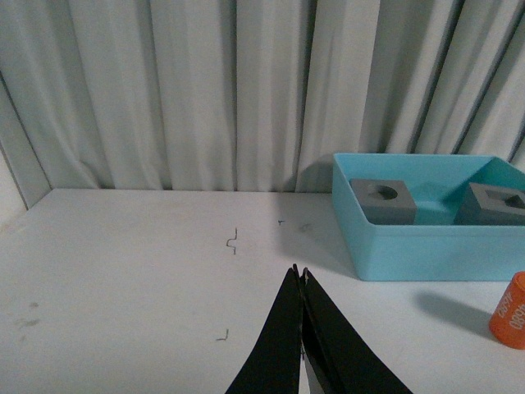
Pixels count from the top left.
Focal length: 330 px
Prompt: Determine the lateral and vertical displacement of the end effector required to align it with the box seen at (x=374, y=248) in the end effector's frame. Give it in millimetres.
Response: 134 right, 191 down

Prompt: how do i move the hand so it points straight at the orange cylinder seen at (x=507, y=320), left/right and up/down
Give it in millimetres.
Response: 270 right, 232 down

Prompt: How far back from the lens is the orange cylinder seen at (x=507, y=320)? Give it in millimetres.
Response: 369

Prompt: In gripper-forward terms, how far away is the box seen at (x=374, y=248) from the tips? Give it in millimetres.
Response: 255

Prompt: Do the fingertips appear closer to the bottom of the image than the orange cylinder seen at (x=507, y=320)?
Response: no

